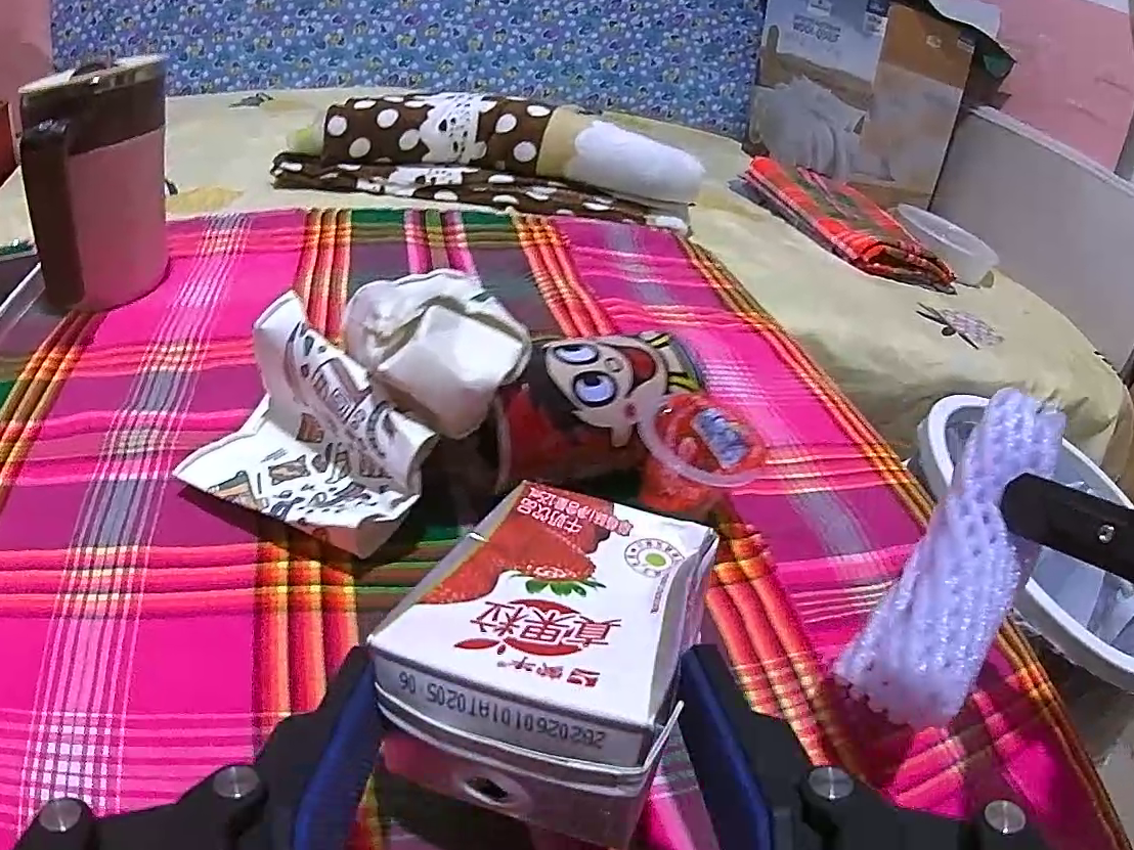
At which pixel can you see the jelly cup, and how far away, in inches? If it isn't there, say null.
x=701, y=446, 8.1 in
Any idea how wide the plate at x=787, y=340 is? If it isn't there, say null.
null
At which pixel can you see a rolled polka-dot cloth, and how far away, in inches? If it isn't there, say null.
x=477, y=145, 25.3 in
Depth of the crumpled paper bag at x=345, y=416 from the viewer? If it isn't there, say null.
7.4 in
